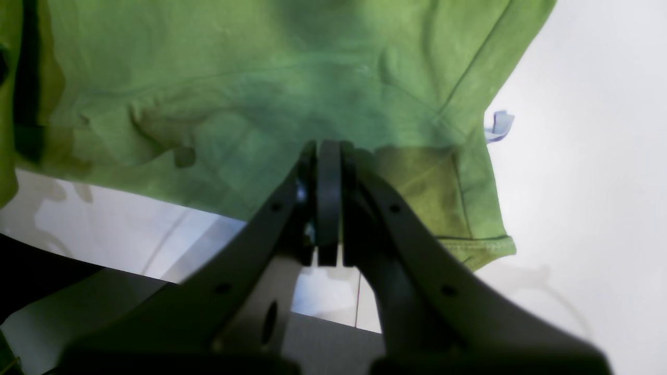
Depth of pixel (556, 315) from the viewer?
Options: 49.6 cm | 28.9 cm | 16.9 cm
16.9 cm
Tell me how much more distant pixel (622, 311) is than pixel (375, 264).
Options: 3.7 cm | 7.2 cm
7.2 cm
Please estimate how far pixel (544, 237) lies from pixel (556, 315).
Options: 3.0 cm | 1.6 cm | 5.3 cm | 0.9 cm
5.3 cm
Tell which is farther away: pixel (331, 242) or pixel (595, 176).
Options: pixel (331, 242) | pixel (595, 176)
pixel (595, 176)
